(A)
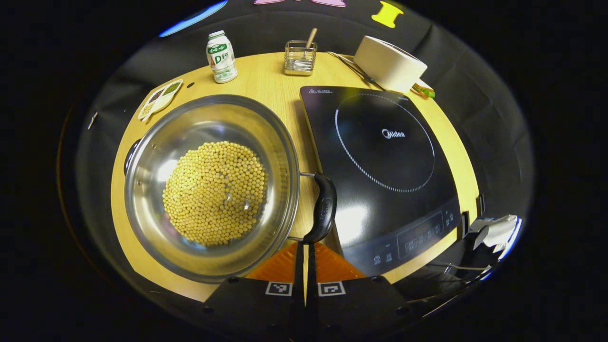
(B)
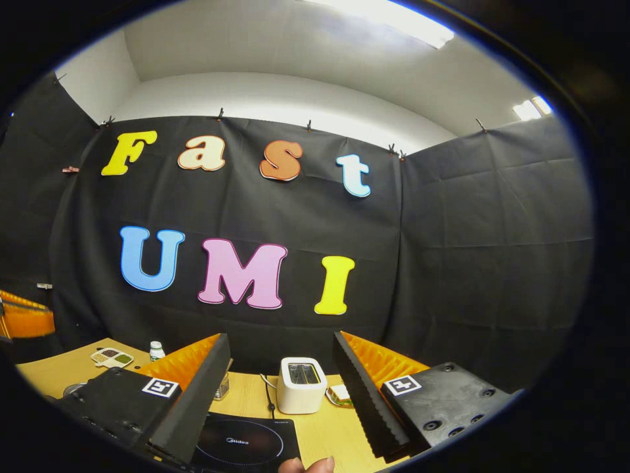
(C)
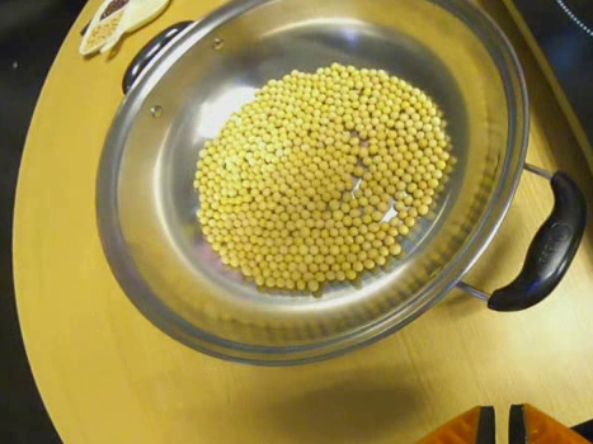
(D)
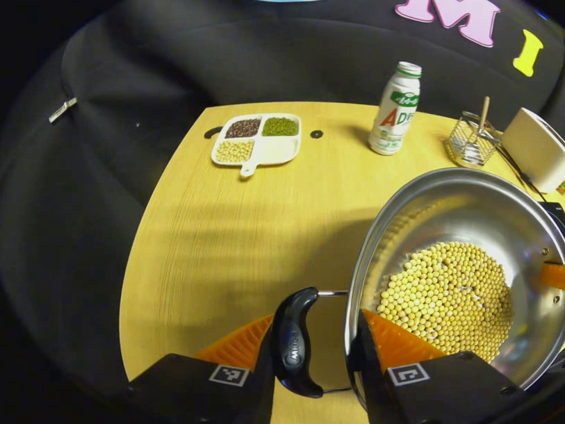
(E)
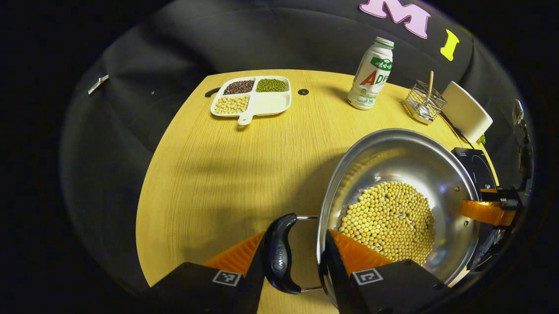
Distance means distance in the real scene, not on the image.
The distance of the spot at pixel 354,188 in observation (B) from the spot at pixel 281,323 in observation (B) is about 882 mm.
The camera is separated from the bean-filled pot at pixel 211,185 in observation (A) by 199 mm.
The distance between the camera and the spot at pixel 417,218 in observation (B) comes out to 1149 mm.
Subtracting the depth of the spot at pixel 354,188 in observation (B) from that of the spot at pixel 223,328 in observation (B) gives -364 mm.
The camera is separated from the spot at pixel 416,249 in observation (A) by 153 mm.
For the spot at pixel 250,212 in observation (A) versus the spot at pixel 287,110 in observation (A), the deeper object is the spot at pixel 287,110 in observation (A).
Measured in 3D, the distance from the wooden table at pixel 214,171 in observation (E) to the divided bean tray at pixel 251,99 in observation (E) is 170 mm.
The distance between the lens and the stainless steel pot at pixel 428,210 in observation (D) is 168 mm.
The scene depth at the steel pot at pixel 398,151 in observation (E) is 172 mm.
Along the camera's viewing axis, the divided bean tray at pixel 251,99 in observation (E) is 289 mm out.
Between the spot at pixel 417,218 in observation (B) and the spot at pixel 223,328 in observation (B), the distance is 1215 mm.
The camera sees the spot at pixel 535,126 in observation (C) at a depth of 242 mm.
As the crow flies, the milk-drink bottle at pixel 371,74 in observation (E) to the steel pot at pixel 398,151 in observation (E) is 185 mm.
